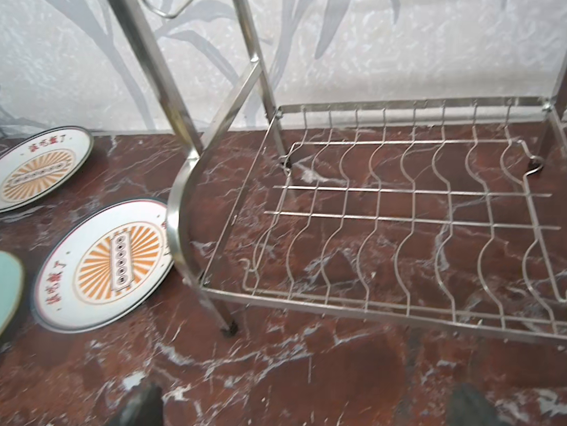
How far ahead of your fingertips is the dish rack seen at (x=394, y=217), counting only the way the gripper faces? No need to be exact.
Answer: Approx. 11 inches.
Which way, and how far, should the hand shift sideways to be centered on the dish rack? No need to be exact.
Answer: For the dish rack: 4 inches to the right.
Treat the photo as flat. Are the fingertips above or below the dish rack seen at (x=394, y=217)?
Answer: In the photo, the fingertips are below the dish rack seen at (x=394, y=217).
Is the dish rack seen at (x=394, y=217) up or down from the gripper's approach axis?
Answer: Move down.
